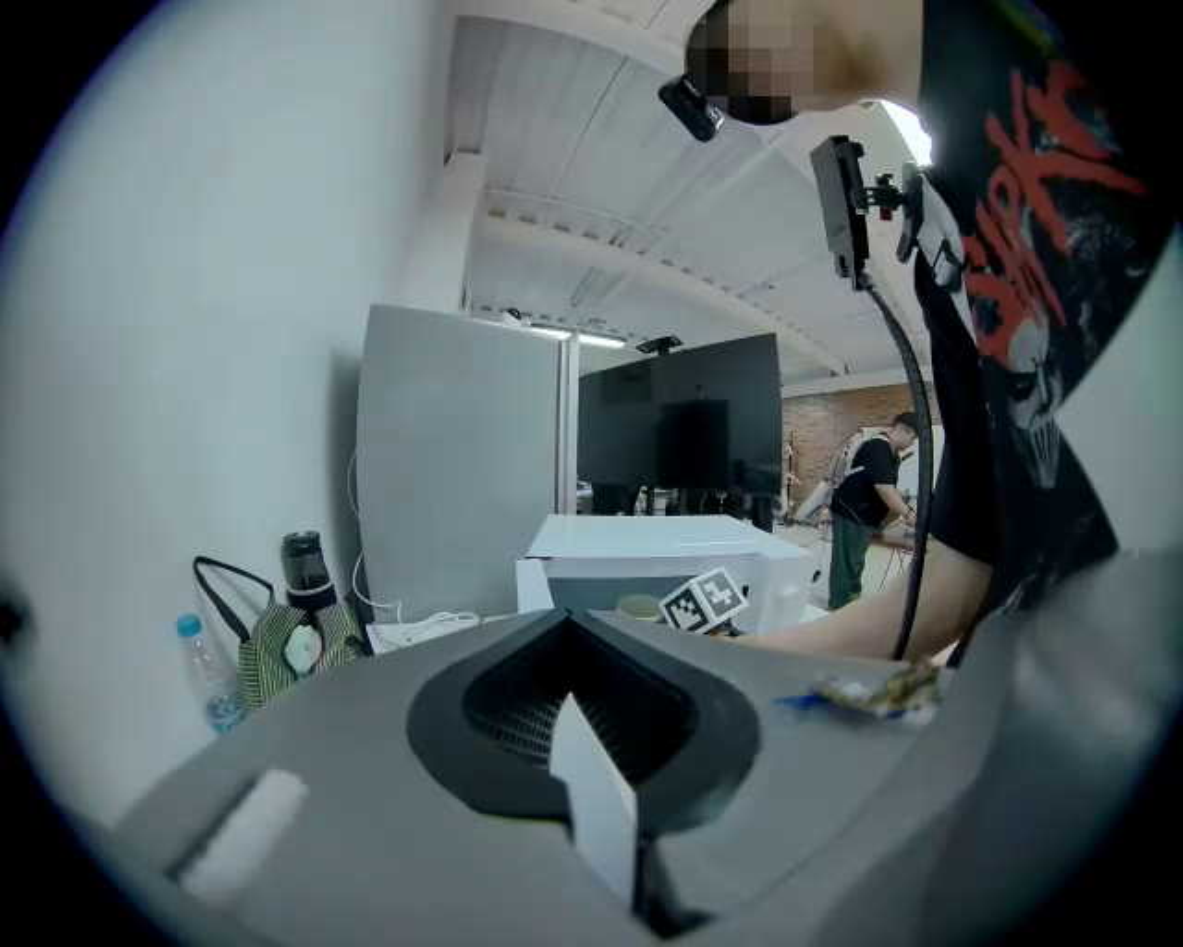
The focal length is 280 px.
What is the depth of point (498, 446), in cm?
68.4
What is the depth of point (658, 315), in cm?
324.1
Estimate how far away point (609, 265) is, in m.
2.08
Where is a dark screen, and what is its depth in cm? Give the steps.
Position in the image: (675, 435)
Edges: (679, 354), (679, 487)
Size in the image = 487 - 354 = 133 px
Actual size: about 68.1 cm
Depth = focal length * actual size / size in the image = 280 * 68.1 / 133 = 143.4 cm
